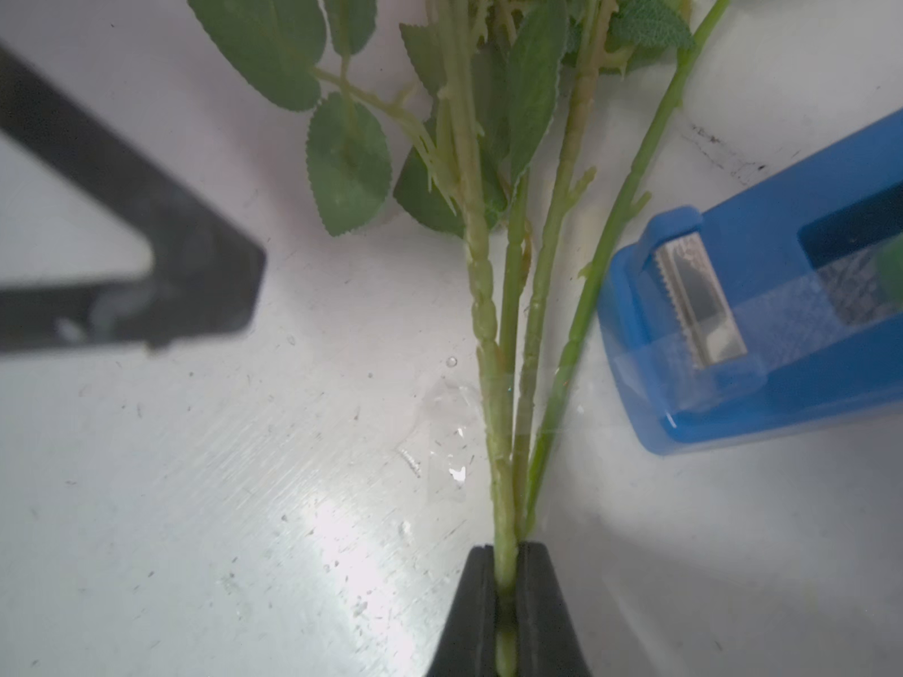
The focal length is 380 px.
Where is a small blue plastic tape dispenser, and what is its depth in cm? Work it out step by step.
Location: (763, 322)
Opposite edges: (792, 166), (855, 412)
Apparent span = sqrt((855 - 792)^2 + (412 - 166)^2) = 254 px
Physical span: about 4.9 cm
Distance from the camera = focal length * physical span / apparent span = 380 * 4.9 / 254 = 7.3 cm
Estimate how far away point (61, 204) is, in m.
0.175
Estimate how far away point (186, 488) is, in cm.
12.7
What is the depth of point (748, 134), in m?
0.129
